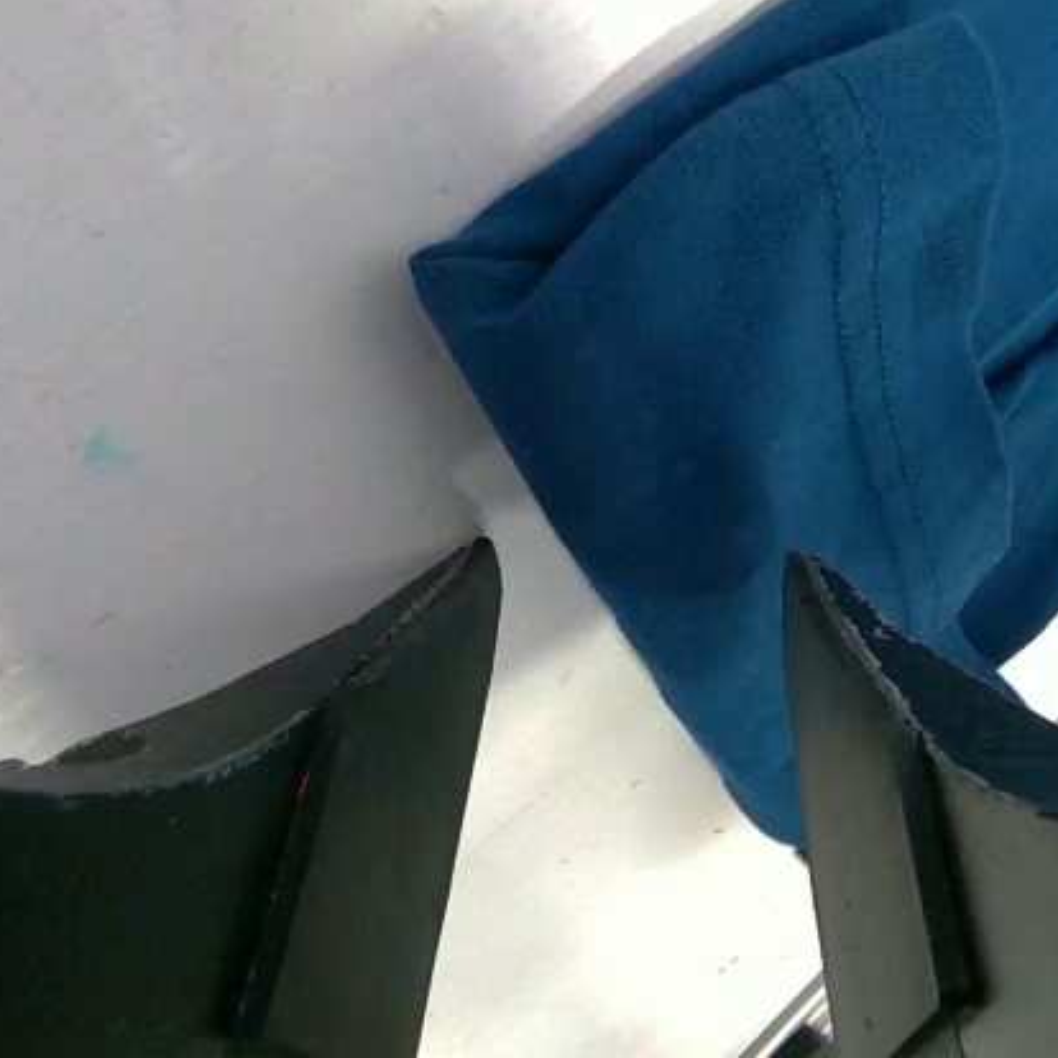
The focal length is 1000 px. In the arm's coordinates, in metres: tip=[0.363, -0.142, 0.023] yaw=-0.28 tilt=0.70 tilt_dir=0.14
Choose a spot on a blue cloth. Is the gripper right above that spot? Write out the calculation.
Blue cloth: at (895, 297)
Going straight down, the gripper lands at: (630, 566)
Offset right in the picture ~ 0.043 m
Offset up in the picture ~ 0.034 m
Picture right, in the arm's axes = (cos(yaw), sin(yaw)) = (cos(-0.28), sin(-0.28)) = (0.961, -0.276)
Picture up, in the arm's axes = (-sin(yaw), cos(yaw)) = (0.276, 0.961)
Move = offset right * picture right + offset up * picture up = 0.043 * (0.961, -0.276) + 0.034 * (0.276, 0.961) = (0.051, 0.021) m
New position = tip + move = (0.363, -0.142) + (0.051, 0.021) = (0.414, -0.121) m
Length of the move = sqrt(0.051**2 + 0.021**2) = 0.055 m
Lined up (within 0.02 m)? 0.055 >= 0.02, so no
